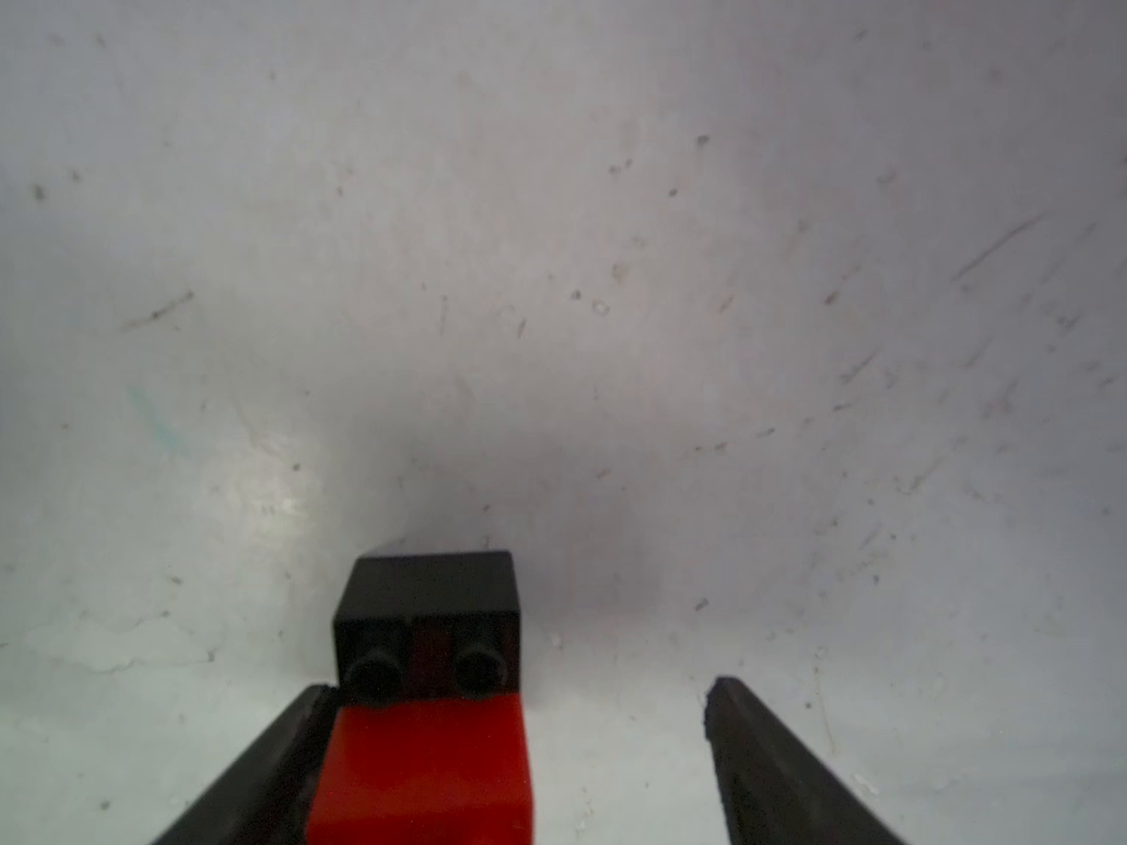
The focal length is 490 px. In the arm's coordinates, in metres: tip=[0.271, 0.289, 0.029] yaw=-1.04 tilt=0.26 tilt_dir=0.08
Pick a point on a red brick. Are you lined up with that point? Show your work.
Red brick: at (427, 783)
Spot straight below the gripper: (522, 710)
Gap right in the image ≈ -0.017 m
Gap up in the image ≈ 0.007 m (measured in the arm's xy plane; from this camera angle, the point appears below the landing spot)
Image right, in the arm's axes = (cos(yaw), sin(yaw)) = (cos(-1.04), sin(-1.04)) = (0.506, -0.862)
Image up, in the arm's axes = (-sin(yaw), cos(yaw)) = (0.862, 0.506)
Move = gap right · image right + gap up · image up = -0.017 · (0.506, -0.862) + 0.007 · (0.862, 0.506) = (-0.003, 0.018) m
Goal = tip + move = (0.271, 0.289) + (-0.003, 0.018) = (0.268, 0.307) m
Distance to move = √((-0.003)² + 0.018²) = 0.018 m
Lined up (within 0.02 m)? 0.018 < 0.02, so yes
